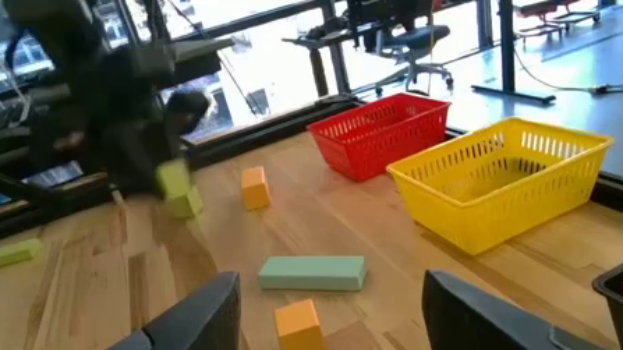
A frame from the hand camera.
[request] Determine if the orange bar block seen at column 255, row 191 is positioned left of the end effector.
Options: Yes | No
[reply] Yes
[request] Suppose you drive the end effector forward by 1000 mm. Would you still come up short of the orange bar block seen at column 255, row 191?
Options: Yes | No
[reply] No
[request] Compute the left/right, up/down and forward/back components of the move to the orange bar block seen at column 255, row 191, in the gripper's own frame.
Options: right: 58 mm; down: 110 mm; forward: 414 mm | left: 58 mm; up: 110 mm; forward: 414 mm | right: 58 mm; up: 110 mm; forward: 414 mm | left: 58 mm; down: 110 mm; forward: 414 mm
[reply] left: 58 mm; down: 110 mm; forward: 414 mm
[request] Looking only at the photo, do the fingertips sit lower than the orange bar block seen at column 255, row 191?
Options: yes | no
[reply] yes
